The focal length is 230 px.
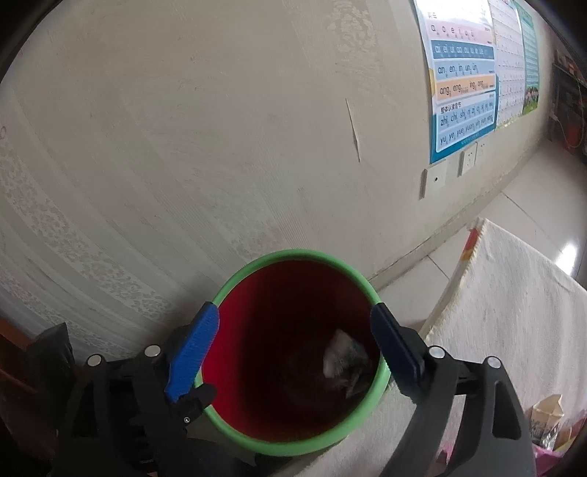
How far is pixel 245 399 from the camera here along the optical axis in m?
0.286

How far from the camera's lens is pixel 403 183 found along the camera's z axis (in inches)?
17.00

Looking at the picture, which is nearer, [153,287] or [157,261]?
[157,261]

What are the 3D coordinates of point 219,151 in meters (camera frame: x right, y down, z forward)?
(-0.094, -0.123, 0.260)

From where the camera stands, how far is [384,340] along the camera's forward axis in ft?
0.308

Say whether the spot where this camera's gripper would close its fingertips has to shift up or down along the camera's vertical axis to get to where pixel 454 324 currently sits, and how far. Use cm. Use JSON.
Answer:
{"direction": "down", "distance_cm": 5.0}

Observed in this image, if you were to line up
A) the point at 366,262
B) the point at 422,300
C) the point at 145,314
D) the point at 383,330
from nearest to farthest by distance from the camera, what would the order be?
the point at 383,330 → the point at 145,314 → the point at 366,262 → the point at 422,300

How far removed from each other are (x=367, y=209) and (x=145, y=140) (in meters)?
0.409

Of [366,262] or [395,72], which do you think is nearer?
[395,72]

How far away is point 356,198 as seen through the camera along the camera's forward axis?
0.411m

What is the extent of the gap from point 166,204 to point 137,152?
87 millimetres

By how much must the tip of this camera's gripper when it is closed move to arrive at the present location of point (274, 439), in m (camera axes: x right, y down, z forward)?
(-0.020, 0.160, 0.040)

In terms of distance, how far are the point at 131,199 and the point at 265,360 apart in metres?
0.355

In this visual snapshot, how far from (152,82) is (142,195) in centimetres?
15.0

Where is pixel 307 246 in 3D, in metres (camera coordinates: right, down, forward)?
(0.030, -0.003, 0.444)

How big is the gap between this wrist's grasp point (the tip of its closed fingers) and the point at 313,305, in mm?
240

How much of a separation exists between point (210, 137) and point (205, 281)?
264 mm

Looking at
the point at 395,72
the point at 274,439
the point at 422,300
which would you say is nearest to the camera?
the point at 274,439

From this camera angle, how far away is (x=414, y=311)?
0.630m

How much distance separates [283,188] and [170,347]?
0.957ft

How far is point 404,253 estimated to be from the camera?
0.647 metres

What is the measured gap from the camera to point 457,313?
0.651ft

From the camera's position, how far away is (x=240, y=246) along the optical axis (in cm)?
37.9

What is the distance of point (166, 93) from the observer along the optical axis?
0.591 feet

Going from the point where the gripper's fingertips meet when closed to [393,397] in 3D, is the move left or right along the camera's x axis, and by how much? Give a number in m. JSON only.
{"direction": "right", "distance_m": 0.101}

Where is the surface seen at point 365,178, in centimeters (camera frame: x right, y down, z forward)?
(13.2, -12.5, 38.4)

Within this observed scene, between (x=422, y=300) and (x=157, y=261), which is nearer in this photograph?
(x=157, y=261)
